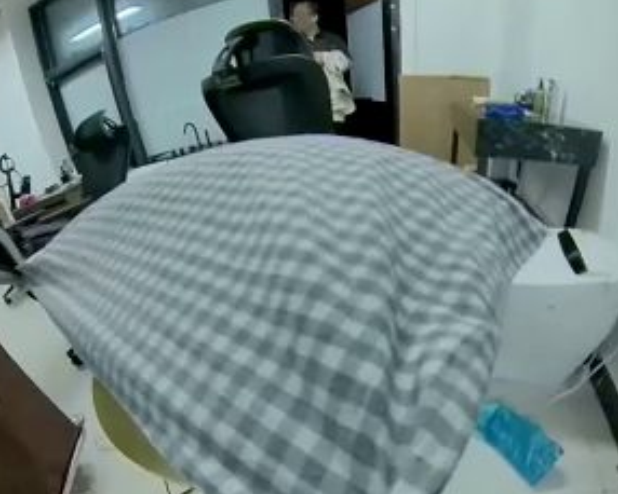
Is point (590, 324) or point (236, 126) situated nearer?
point (590, 324)

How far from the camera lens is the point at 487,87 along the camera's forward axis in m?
2.066

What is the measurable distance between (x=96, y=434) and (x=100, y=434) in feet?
0.093

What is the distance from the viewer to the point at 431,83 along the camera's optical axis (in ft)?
7.228

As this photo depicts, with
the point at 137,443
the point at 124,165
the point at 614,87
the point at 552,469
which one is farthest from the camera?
the point at 124,165

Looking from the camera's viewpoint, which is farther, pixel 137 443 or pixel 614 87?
pixel 614 87

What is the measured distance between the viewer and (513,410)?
2.679 ft

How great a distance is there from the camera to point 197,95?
3.028 m

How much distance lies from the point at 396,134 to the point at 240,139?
1.768 m

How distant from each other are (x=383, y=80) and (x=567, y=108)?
1698 mm

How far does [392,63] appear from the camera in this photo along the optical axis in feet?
8.316

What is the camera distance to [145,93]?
10.268 feet

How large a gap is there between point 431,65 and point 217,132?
1889mm

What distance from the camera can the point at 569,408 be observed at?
80.5cm

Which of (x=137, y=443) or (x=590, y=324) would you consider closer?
(x=137, y=443)

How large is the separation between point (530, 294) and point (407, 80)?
197.0 cm

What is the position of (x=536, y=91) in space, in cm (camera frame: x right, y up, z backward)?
(112.9, 91.6, -149.0)

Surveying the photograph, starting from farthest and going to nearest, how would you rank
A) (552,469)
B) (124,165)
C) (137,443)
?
(124,165) → (552,469) → (137,443)

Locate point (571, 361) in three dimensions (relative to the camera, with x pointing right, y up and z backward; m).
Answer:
(0.885, -0.343, -0.826)

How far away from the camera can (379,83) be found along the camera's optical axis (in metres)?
2.767

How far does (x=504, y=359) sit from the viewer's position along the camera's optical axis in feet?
3.037

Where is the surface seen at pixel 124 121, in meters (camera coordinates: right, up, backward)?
(-1.822, 1.287, -3.249)

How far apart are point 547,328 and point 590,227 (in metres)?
0.583
